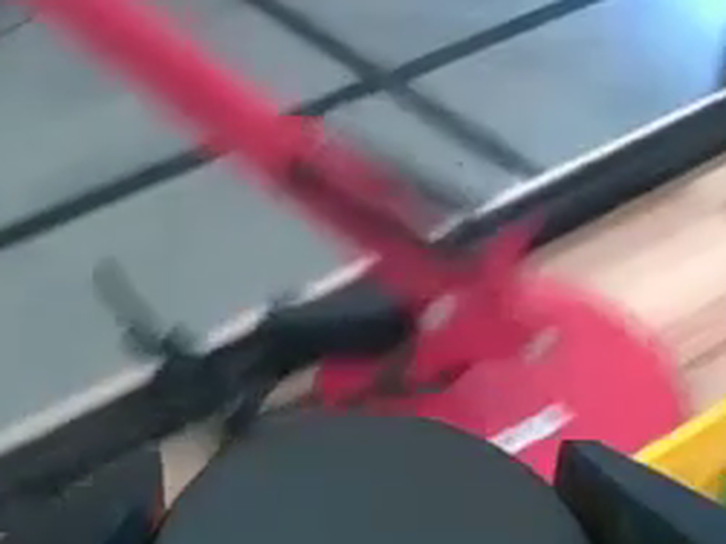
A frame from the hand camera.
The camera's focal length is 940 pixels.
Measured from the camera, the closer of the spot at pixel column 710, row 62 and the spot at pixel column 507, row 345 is the spot at pixel column 507, row 345.
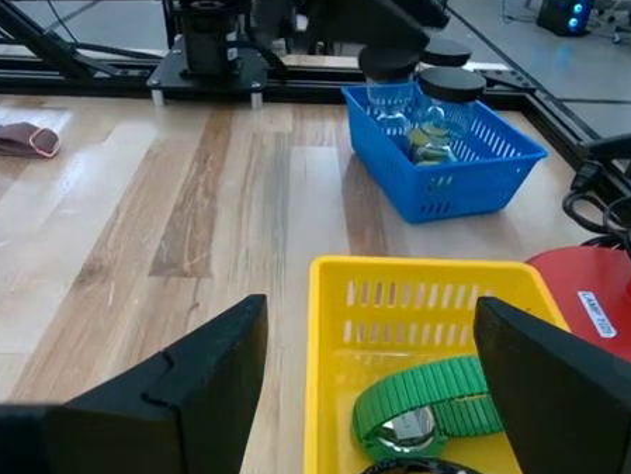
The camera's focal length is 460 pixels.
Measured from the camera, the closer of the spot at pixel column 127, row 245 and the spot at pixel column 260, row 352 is the spot at pixel column 260, row 352.
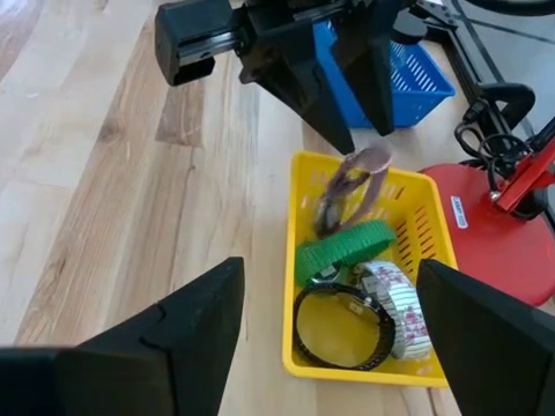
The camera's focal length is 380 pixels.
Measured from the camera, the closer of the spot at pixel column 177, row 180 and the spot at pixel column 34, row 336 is the spot at pixel column 34, row 336.
